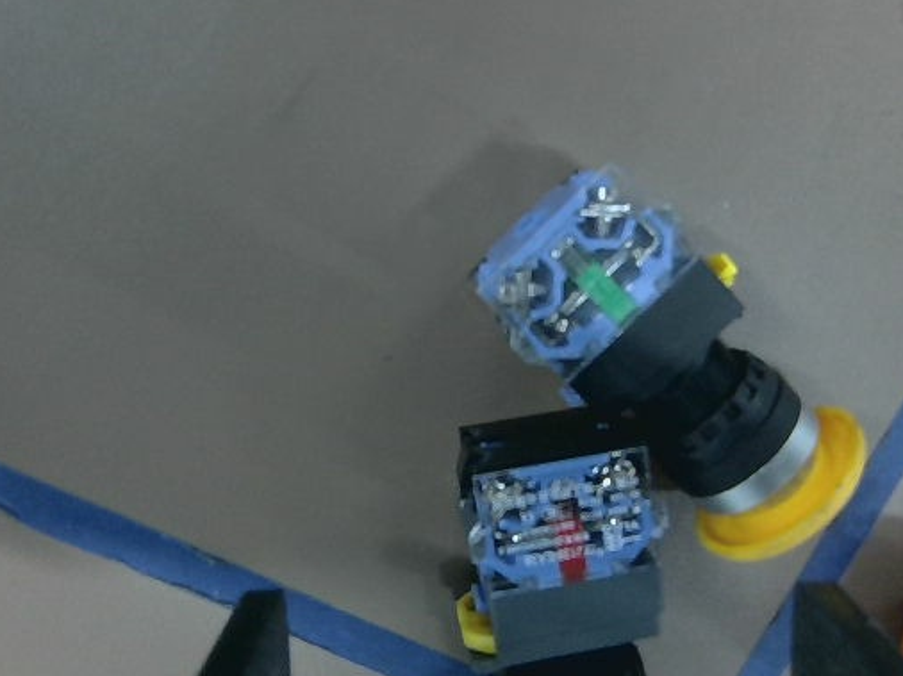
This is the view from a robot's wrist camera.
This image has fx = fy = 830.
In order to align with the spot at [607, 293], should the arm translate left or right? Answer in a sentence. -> The lateral correction needed for the spot at [607, 293] is to the right.
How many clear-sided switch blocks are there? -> There are two
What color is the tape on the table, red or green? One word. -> Blue
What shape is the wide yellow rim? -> Round, like a disc
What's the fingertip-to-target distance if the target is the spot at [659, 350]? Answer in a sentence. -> The distance from the fingertips to the spot at [659, 350] is 2.2 inches.
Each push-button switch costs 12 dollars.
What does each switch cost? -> 12 dollars
